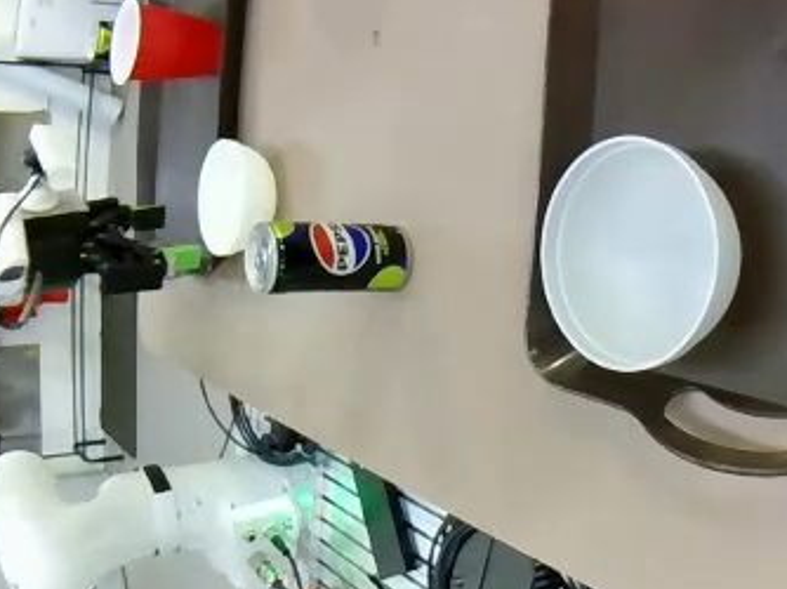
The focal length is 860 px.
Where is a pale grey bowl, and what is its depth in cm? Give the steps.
Pixel: (637, 255)
Edges: (640, 137), (640, 371)
Size in the image = 371 - 137 = 234 px
True size ≈ 11.6 cm
Distance = focal length · true size / size in the image = 860 · 11.6 / 234 = 42.6 cm
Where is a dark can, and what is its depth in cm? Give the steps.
Pixel: (338, 255)
Edges: (243, 257), (408, 257)
Size in the image = 408 - 243 = 165 px
True size ≈ 12.3 cm
Distance = focal length · true size / size in the image = 860 · 12.3 / 165 = 64.1 cm
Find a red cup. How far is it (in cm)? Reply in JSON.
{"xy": [166, 41], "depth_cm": 81.5}
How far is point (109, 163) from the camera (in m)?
4.016
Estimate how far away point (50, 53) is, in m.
3.600
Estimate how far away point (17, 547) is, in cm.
84.0
